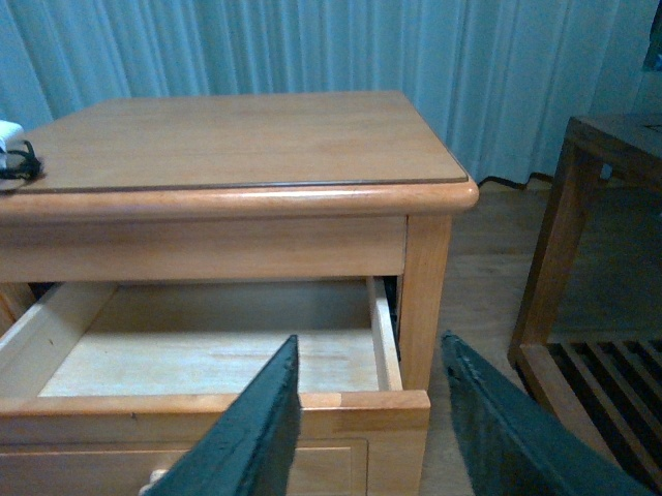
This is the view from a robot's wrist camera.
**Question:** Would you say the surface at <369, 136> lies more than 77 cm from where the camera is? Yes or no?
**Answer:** no

